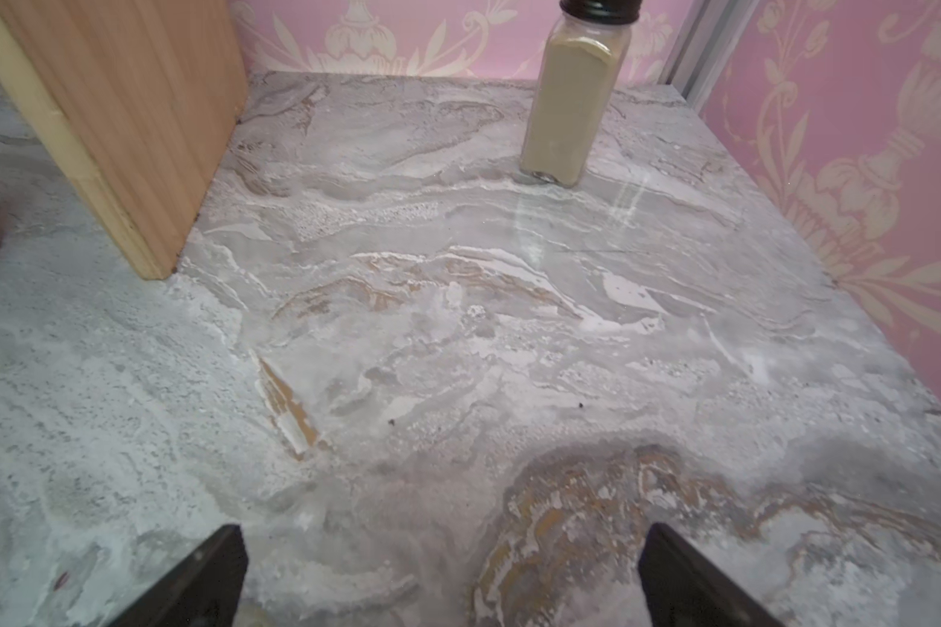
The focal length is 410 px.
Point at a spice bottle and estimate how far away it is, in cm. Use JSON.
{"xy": [571, 85], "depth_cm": 23.8}
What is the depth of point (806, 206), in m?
0.313
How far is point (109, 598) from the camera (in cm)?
13.6
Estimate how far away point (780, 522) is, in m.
0.166
